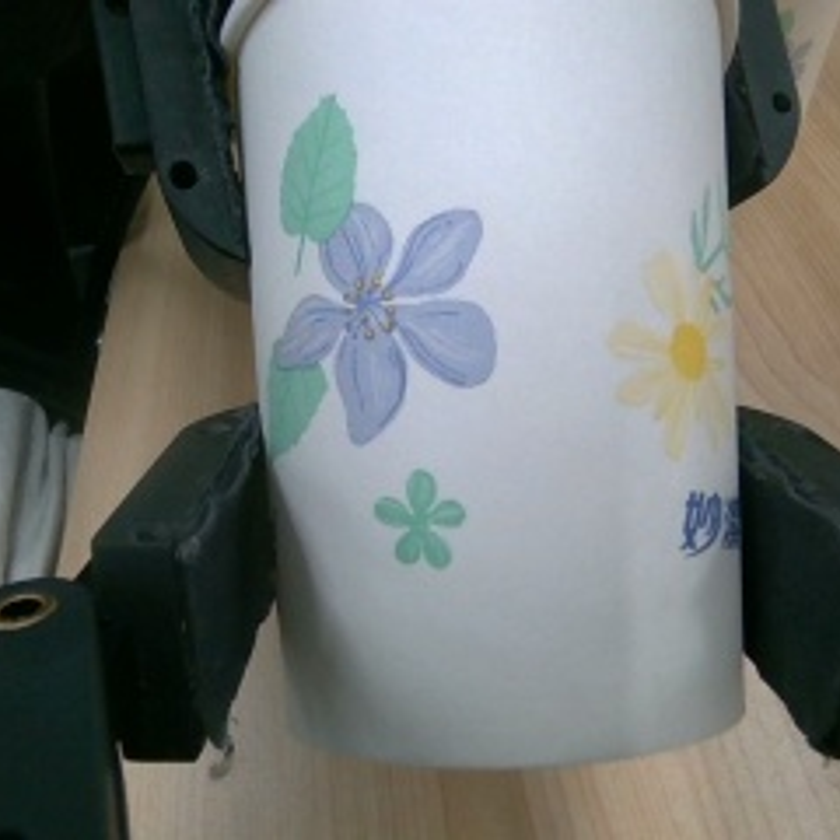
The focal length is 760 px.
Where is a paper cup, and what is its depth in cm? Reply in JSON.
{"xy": [484, 141], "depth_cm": 7.2}
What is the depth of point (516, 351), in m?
0.07
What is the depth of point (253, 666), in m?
0.22
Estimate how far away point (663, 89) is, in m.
0.07
